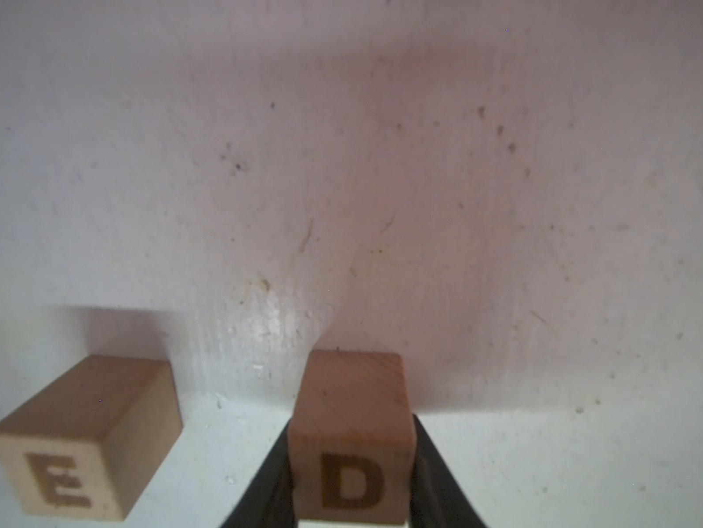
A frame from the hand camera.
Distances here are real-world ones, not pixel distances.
From point (157, 88) to point (504, 33) it is 8.4 centimetres.
Looking through the camera, point (610, 43) is about 6.5 centimetres away.
From the lens, point (157, 88) is about 7.5 centimetres away.
